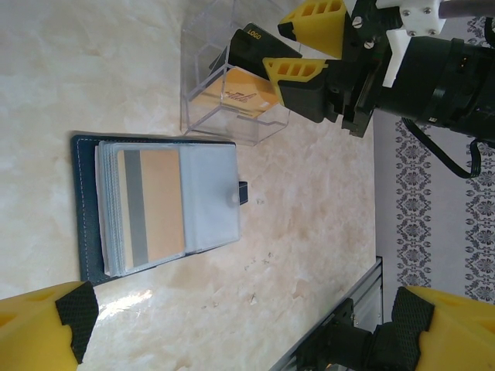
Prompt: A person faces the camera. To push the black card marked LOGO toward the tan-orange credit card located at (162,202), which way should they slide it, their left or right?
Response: Right

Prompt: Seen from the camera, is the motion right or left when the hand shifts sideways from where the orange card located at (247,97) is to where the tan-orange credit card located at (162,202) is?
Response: Left

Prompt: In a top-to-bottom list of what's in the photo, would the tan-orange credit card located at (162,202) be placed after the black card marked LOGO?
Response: Yes

